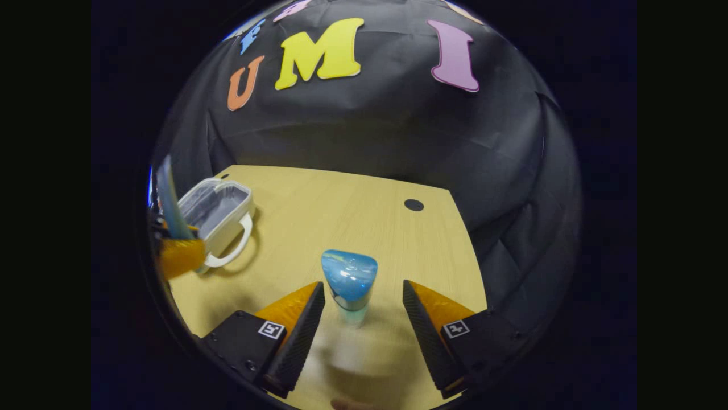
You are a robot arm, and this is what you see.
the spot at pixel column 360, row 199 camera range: 497 mm
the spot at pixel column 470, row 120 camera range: 434 mm
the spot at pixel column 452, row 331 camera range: 67 mm
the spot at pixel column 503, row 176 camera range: 526 mm
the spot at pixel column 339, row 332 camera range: 222 mm
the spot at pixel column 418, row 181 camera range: 627 mm
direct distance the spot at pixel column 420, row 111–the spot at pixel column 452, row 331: 603 mm
